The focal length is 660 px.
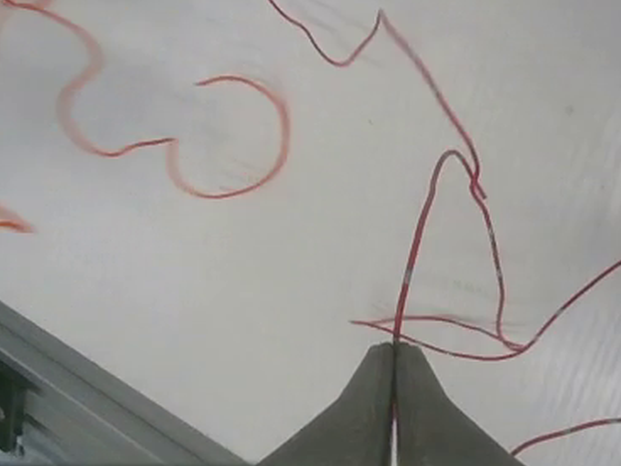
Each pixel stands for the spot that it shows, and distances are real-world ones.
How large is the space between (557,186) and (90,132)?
0.300 metres

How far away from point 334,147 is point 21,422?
36.6cm

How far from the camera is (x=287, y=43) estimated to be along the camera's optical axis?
0.357 metres

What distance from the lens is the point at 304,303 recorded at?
1.225 feet

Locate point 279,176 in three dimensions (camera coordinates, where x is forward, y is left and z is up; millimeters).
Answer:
(371, 16, 32)

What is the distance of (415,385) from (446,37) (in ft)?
0.769

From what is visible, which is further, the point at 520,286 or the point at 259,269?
the point at 259,269

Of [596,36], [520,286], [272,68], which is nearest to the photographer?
[596,36]

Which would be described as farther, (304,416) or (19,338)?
(19,338)

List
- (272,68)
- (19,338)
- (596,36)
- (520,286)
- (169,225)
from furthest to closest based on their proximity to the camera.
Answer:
1. (19,338)
2. (169,225)
3. (272,68)
4. (520,286)
5. (596,36)

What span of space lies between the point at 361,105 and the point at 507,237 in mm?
100

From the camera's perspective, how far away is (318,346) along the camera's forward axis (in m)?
0.373

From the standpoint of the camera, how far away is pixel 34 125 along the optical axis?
47.6 cm

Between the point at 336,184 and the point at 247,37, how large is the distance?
0.095 meters

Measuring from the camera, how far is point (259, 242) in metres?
0.385

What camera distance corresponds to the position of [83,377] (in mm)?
493

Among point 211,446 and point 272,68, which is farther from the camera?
point 211,446

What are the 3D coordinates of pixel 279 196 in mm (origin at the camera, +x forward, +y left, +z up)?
(373, 16, 21)

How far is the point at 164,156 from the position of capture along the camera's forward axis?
1.361ft

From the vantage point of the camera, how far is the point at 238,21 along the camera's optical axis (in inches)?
14.67

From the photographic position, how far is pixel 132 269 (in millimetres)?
445

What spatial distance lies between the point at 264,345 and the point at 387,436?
308mm

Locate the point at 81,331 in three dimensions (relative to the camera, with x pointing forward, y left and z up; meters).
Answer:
(0.485, 0.160, -0.070)
